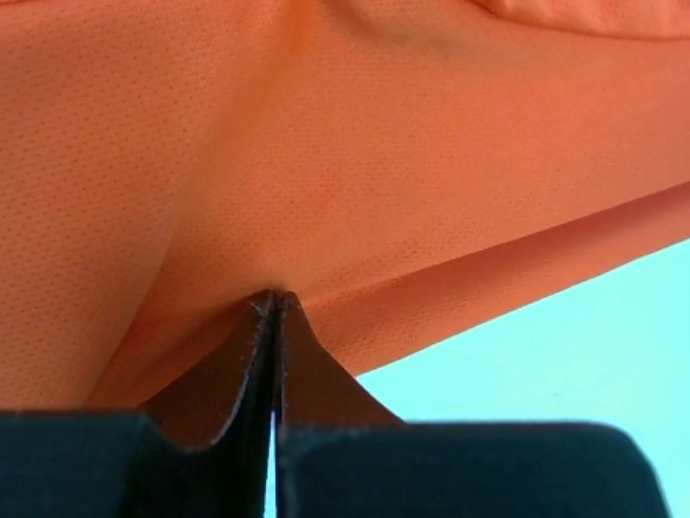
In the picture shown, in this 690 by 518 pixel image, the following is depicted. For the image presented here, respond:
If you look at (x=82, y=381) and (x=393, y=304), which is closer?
(x=82, y=381)

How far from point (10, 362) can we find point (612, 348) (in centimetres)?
18.5

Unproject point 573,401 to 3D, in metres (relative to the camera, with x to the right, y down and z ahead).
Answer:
(0.078, 0.049, 0.215)

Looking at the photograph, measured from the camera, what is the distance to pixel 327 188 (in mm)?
134

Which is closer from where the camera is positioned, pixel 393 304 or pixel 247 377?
pixel 247 377

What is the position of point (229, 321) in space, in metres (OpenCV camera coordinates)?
(-0.026, 0.014, 0.137)

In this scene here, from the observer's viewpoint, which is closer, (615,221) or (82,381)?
(82,381)

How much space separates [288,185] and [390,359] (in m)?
0.06

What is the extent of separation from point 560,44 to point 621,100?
0.103 ft

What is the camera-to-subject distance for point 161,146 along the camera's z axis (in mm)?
108

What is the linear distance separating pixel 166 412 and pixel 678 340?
20.5 cm

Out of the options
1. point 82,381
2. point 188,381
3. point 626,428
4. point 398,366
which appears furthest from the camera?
point 626,428

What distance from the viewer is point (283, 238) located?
0.439 ft

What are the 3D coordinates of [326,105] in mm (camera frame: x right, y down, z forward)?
(-4, -32, 128)

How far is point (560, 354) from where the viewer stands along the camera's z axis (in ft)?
0.67

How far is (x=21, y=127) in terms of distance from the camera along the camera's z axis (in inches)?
3.73

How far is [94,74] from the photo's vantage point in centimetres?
9.8

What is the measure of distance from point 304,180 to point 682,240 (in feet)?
0.45

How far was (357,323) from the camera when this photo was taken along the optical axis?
0.15m

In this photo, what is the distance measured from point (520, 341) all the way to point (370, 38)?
0.359 feet

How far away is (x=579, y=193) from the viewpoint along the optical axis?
17.6 cm

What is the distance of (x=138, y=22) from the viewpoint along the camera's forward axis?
9.8 cm

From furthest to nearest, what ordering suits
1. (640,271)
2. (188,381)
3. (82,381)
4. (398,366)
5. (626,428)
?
1. (626,428)
2. (640,271)
3. (398,366)
4. (82,381)
5. (188,381)
